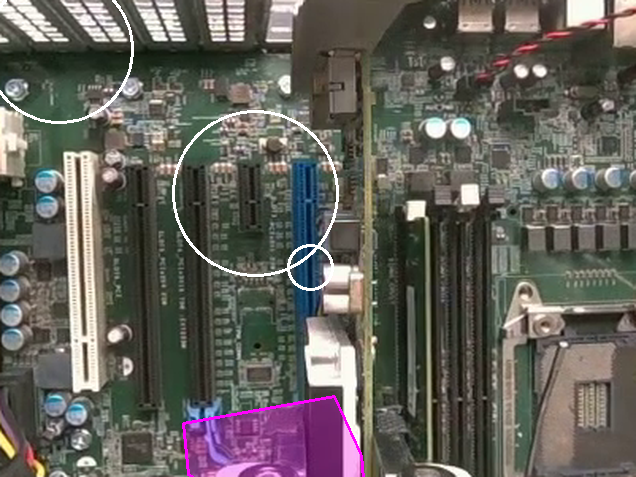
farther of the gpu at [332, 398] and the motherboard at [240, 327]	The motherboard
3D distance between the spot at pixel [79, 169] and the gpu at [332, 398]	13.8 centimeters
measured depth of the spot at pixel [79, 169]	21.8 centimeters
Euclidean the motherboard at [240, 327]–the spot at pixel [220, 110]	8.3 centimeters
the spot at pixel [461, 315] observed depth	24.6 centimeters
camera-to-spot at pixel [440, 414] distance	24.6 centimeters
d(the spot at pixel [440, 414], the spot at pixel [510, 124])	11.7 centimeters
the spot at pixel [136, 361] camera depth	23.3 centimeters
